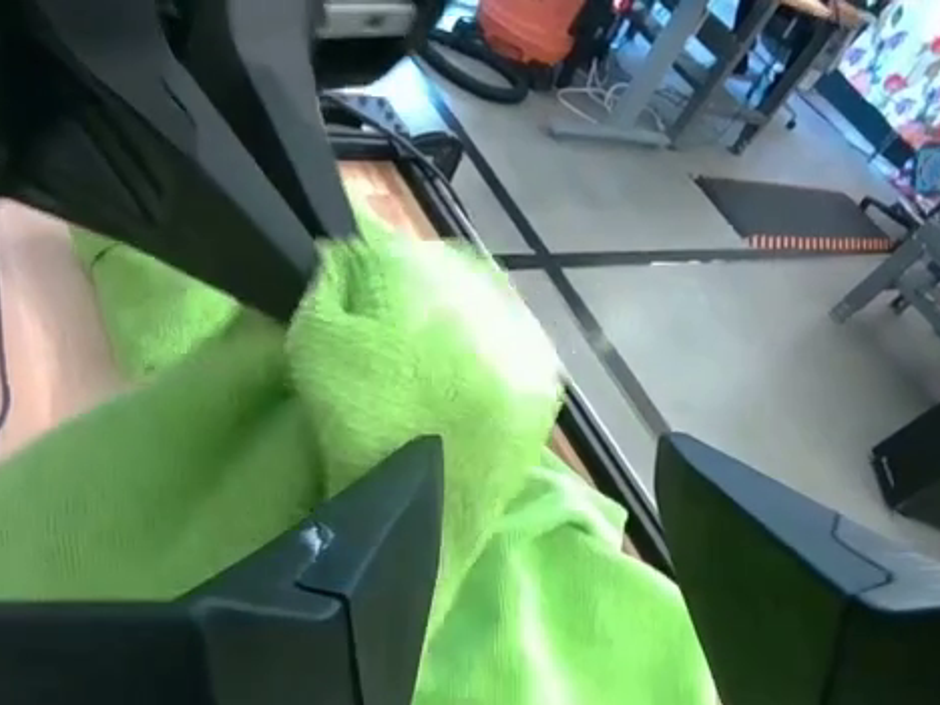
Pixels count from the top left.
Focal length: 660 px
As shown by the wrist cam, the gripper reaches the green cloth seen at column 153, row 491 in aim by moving down.
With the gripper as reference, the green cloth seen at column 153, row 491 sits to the left.
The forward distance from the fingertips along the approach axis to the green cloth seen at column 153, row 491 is 3.2 cm.
